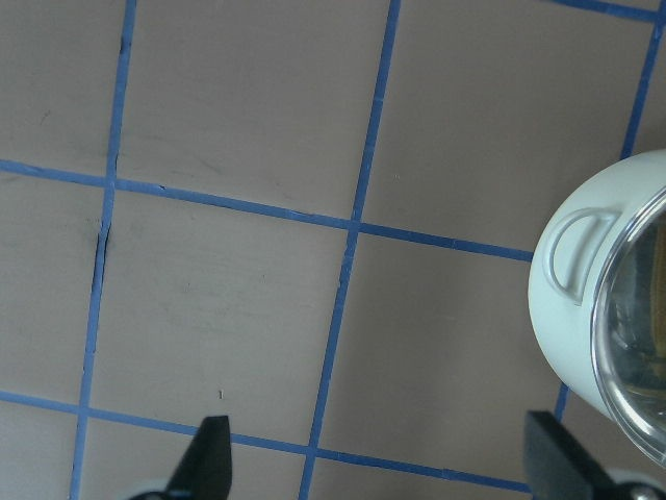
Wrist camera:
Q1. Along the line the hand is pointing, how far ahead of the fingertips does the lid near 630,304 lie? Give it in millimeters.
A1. About 275 mm.

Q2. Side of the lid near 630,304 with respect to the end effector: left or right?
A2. Easy: right.

